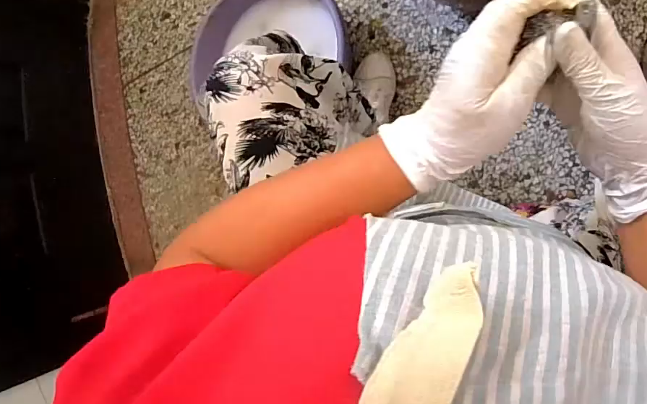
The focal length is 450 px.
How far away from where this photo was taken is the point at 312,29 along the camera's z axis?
2.761 ft

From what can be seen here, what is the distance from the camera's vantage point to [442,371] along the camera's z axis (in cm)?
15.2

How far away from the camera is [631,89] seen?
211mm

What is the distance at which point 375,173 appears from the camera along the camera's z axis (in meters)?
0.28

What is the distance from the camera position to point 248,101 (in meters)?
0.45

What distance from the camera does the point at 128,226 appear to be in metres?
1.22

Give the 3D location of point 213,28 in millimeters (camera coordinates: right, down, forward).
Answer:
(-239, -355, 865)

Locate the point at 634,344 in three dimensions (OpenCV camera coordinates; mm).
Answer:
(150, 75, 173)

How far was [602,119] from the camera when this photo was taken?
0.22 meters

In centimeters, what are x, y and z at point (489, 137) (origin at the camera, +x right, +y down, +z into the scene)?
(9.9, -3.8, 25.1)

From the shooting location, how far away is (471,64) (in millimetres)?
243

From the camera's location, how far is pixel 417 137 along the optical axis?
27.6 cm
